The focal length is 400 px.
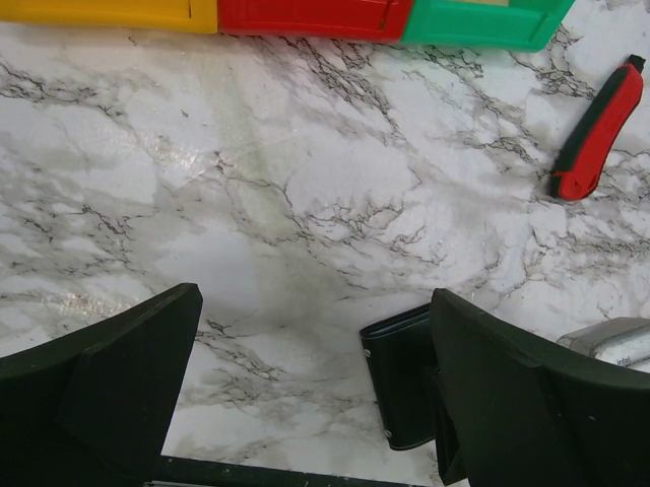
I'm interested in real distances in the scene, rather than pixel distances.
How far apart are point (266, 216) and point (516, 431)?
234mm

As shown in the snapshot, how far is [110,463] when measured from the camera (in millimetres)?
90

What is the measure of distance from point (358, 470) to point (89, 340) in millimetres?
300

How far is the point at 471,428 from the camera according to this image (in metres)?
0.10

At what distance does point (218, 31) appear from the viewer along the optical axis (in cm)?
24.8

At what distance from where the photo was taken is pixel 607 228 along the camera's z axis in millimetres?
377

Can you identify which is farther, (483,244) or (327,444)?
(483,244)

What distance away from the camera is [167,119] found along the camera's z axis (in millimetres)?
267

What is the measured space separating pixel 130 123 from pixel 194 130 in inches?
1.60

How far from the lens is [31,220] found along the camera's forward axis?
25.1cm

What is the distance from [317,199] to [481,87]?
16.9cm

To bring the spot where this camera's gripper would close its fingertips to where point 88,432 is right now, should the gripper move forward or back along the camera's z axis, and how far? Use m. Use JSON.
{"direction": "back", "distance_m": 0.067}

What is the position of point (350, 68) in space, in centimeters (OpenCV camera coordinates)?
(1.7, -13.5, 29.7)

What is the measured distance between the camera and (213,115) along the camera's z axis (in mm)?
275

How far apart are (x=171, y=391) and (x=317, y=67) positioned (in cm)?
24.7

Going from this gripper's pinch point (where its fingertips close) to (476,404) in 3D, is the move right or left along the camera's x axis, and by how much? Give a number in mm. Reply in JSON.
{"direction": "right", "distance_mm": 45}

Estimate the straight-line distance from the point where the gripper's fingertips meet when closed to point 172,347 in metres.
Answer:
0.05

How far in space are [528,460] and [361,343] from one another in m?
0.25

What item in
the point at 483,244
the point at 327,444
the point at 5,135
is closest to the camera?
the point at 5,135

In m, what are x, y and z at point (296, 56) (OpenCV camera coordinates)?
(-0.023, -0.139, 0.286)

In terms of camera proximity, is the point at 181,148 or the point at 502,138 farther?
the point at 502,138

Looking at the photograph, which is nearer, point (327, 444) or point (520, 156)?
point (327, 444)

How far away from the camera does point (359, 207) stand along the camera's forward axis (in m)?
0.31

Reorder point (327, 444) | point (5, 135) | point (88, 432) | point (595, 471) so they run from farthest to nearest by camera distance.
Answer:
1. point (327, 444)
2. point (5, 135)
3. point (88, 432)
4. point (595, 471)

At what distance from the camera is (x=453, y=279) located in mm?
337

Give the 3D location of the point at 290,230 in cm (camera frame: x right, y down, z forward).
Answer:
(-2.7, -1.3, 29.6)

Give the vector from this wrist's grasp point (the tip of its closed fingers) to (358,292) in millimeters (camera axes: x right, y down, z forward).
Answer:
(30, 16, 166)
